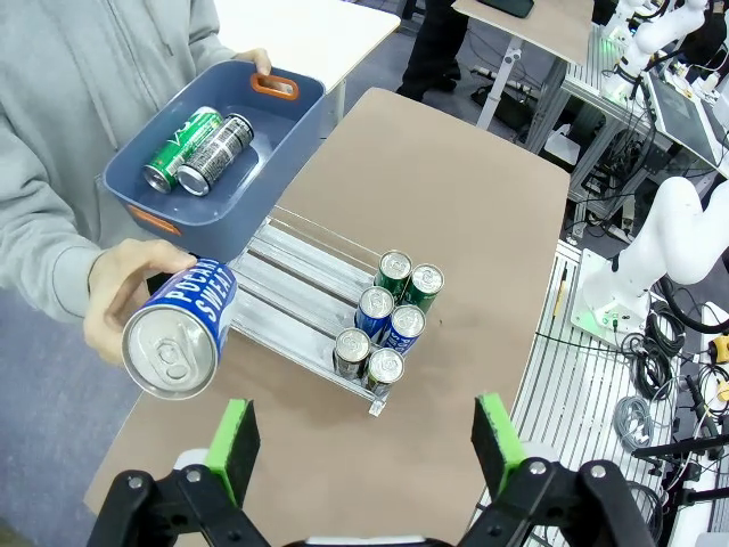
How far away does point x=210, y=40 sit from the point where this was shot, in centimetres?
Its depth is about 60.1 cm.
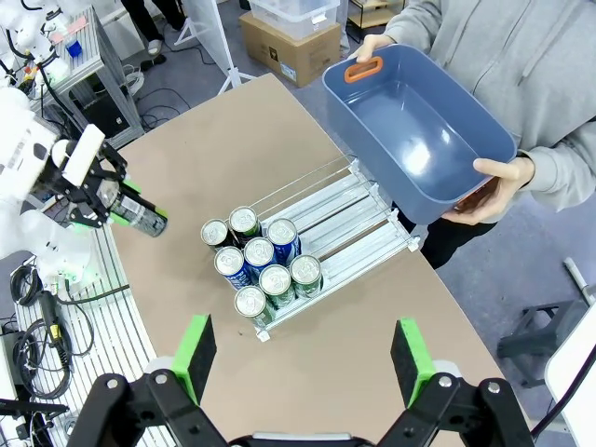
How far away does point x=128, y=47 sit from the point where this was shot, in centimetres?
Its depth is about 234.0 cm.
